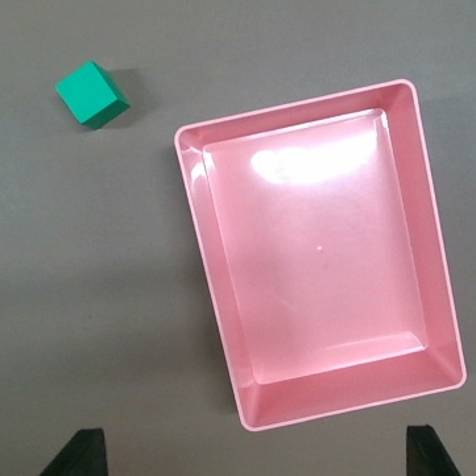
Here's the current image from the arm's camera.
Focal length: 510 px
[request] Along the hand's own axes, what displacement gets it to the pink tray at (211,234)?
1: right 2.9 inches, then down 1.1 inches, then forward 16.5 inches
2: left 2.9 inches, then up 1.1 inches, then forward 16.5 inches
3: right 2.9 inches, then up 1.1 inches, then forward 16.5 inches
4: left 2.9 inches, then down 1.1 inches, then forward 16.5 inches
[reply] 2
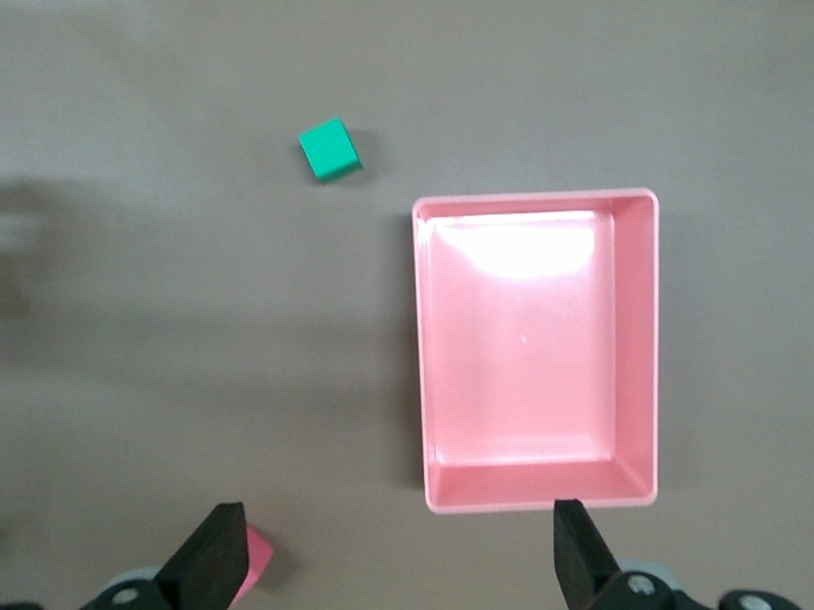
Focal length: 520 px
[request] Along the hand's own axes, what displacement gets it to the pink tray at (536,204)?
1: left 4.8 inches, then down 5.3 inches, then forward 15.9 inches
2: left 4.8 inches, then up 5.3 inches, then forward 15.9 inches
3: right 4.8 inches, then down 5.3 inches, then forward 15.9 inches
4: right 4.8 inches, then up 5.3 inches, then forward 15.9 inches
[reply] 4
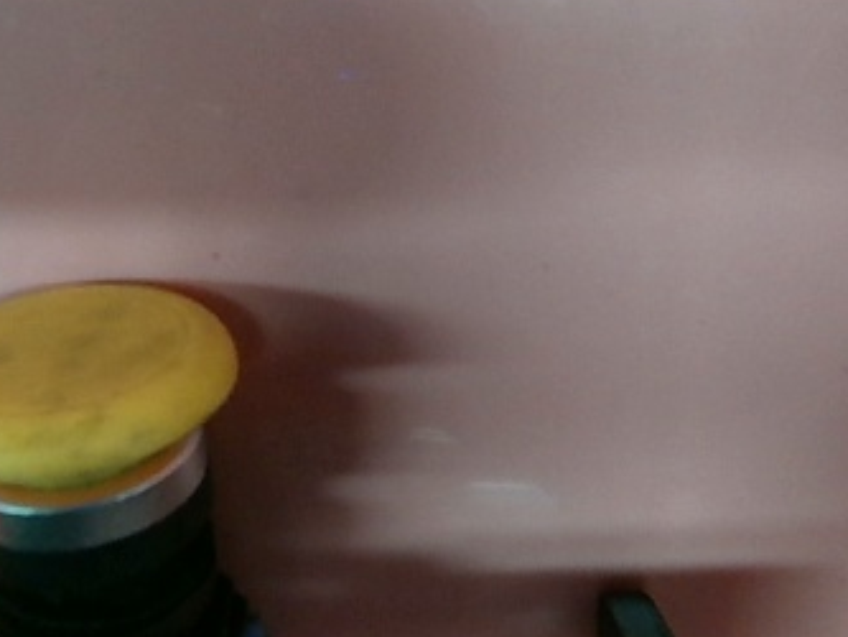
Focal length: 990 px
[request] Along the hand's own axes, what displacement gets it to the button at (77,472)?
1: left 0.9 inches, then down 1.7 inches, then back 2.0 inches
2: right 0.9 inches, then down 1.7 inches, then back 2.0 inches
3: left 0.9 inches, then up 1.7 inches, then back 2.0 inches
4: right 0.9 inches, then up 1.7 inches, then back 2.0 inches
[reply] 3
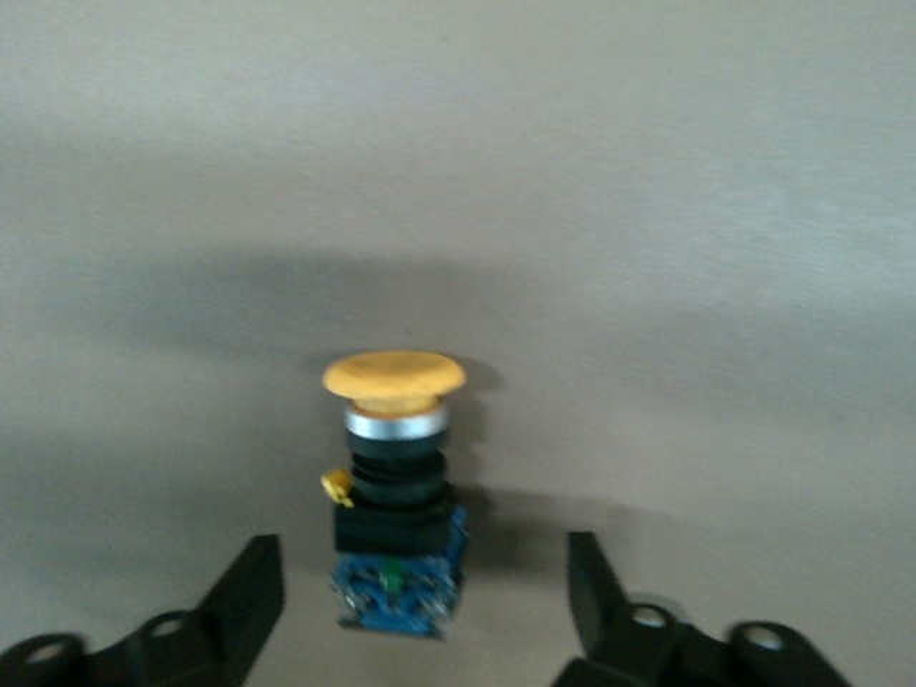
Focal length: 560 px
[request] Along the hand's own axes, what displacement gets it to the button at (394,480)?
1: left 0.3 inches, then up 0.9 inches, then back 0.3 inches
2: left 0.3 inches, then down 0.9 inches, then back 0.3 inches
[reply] 1
